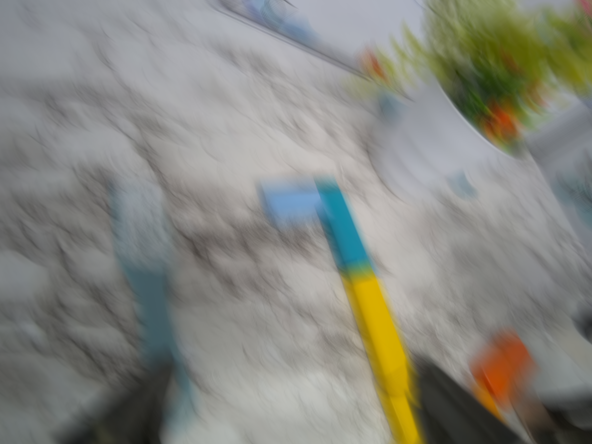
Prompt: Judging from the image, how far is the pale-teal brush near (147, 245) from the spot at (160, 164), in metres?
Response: 0.079 meters

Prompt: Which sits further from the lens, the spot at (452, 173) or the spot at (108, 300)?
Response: The spot at (452, 173)

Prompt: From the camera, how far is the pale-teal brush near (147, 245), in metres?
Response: 0.174 meters

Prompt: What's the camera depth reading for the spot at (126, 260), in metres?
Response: 0.168 meters

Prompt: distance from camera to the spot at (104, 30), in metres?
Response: 0.252 meters

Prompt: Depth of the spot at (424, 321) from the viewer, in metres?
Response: 0.269 meters

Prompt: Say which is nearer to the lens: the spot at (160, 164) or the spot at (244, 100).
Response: The spot at (160, 164)

